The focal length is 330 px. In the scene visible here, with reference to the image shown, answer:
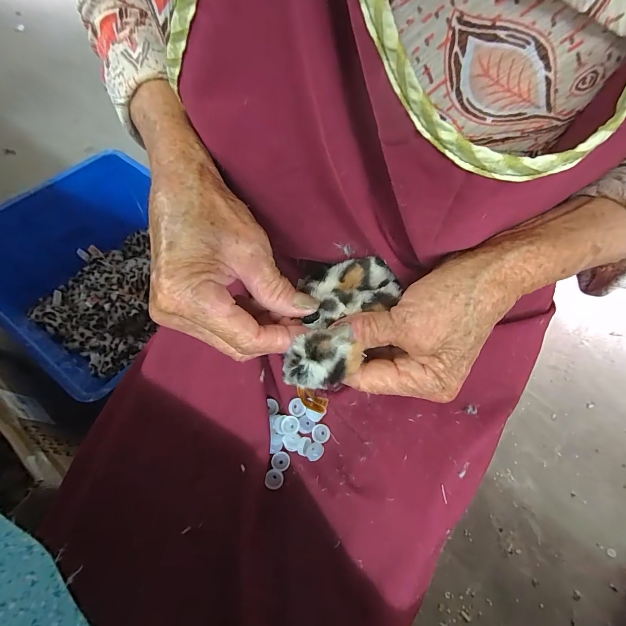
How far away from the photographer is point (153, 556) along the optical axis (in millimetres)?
251

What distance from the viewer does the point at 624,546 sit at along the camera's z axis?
71.8 centimetres

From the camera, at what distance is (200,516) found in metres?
0.267

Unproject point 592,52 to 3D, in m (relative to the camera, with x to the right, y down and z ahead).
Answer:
(0.099, -0.092, 0.120)

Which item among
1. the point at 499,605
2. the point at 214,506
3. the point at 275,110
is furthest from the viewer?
the point at 499,605

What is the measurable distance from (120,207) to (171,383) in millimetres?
1026

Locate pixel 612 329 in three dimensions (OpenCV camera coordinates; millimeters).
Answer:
(974, 58, 1031)

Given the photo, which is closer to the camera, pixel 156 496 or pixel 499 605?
pixel 156 496

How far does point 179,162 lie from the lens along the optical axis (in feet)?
0.634

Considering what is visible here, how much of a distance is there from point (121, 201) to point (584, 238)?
123.4 centimetres

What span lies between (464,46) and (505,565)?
0.962m

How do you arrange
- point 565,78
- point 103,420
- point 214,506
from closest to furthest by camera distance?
point 565,78 < point 214,506 < point 103,420

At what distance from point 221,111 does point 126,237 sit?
1081mm

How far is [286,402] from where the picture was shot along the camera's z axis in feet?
1.006

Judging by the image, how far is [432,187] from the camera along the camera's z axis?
0.139 m

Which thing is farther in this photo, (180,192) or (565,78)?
(180,192)

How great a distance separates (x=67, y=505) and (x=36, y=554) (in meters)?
0.160

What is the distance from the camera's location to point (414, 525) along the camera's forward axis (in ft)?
0.715

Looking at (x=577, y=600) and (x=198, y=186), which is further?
(x=577, y=600)

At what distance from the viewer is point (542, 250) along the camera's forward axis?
7.03 inches

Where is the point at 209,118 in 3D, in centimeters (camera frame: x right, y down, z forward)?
(-5.6, -10.5, 19.3)

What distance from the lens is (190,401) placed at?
29.3 centimetres

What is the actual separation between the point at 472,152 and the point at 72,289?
118.1 centimetres
